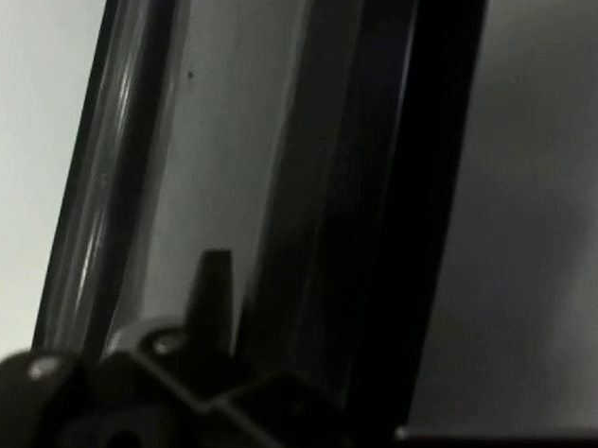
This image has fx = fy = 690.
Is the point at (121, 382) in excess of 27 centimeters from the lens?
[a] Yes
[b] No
b
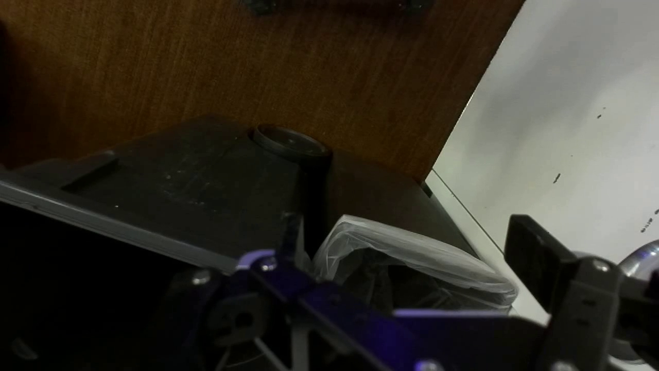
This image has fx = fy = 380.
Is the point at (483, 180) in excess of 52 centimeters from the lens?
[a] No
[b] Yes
b
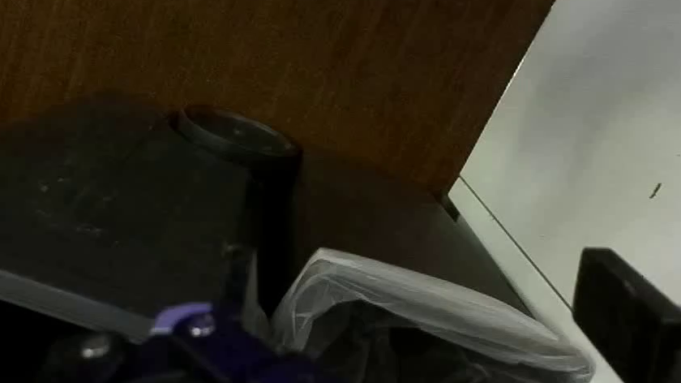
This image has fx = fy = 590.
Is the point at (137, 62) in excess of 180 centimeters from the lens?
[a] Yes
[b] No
b
